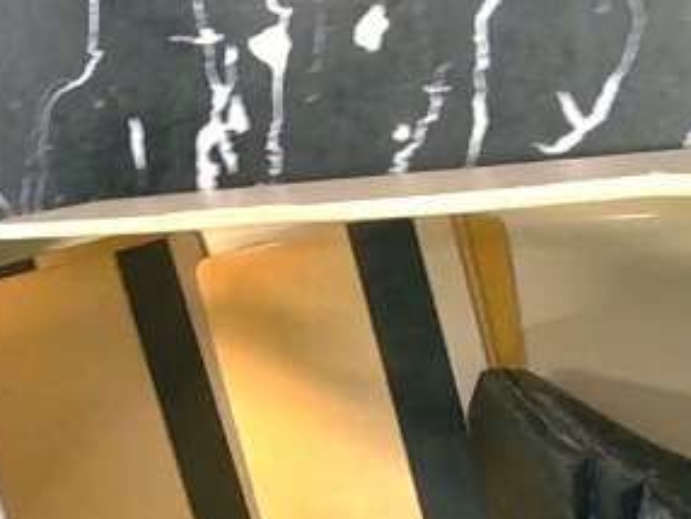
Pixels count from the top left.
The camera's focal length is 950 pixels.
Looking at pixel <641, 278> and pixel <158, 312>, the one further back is pixel <158, 312>.
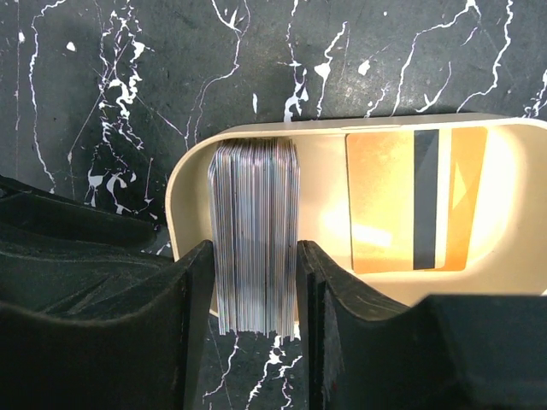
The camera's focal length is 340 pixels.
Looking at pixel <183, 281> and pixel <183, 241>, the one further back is pixel <183, 241>.
